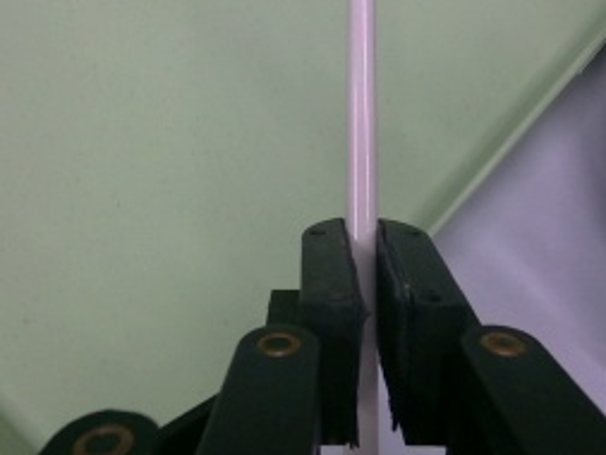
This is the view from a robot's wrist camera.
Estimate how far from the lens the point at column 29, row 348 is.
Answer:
161mm
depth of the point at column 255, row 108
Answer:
169mm
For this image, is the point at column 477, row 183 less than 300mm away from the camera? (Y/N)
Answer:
Y
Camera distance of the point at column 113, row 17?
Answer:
177mm
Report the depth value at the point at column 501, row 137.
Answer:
156mm
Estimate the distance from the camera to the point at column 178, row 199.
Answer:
165mm
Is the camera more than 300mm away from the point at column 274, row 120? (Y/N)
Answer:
N
